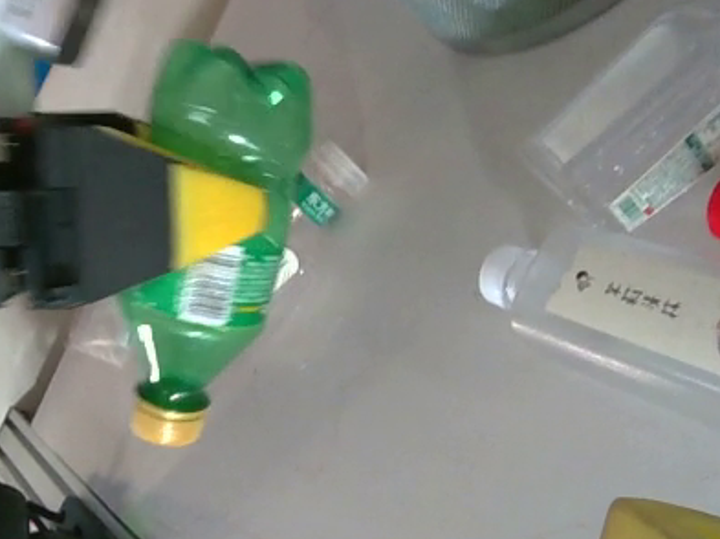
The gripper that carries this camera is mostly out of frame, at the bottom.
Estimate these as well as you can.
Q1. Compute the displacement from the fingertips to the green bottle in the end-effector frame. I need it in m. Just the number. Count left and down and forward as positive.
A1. (0.016, -0.005, 0.190)

